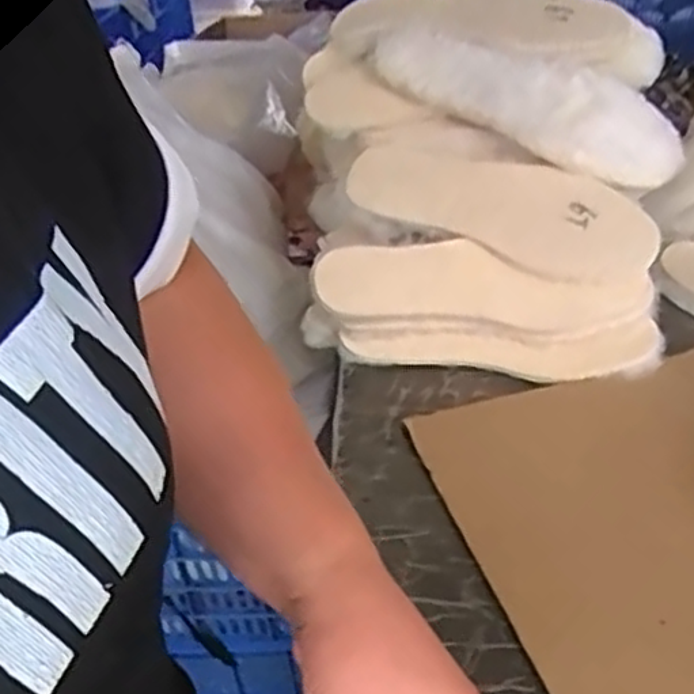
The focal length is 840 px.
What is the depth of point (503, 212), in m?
0.730
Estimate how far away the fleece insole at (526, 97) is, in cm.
74.7
